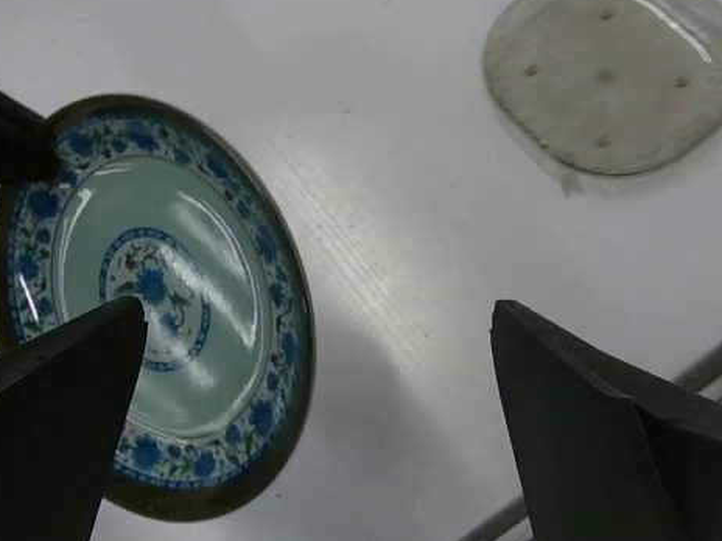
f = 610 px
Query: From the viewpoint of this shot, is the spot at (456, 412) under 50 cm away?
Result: yes
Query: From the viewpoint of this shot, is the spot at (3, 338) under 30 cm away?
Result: yes
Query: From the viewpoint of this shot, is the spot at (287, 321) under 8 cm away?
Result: no
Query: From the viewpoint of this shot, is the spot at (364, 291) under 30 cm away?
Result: no
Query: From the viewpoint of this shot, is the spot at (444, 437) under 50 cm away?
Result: yes
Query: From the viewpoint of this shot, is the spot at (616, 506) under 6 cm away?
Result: no
